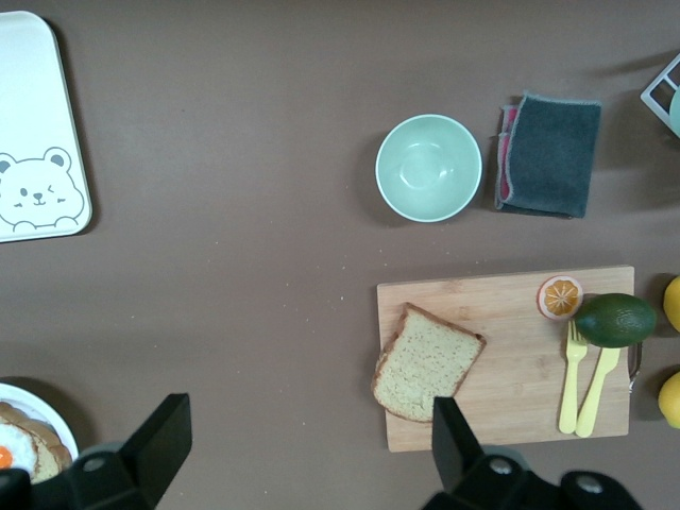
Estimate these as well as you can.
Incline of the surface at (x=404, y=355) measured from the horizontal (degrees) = 0
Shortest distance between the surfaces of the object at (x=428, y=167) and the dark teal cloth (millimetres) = 30
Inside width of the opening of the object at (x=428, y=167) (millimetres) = 110
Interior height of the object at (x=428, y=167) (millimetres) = 43
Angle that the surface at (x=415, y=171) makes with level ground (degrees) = 7
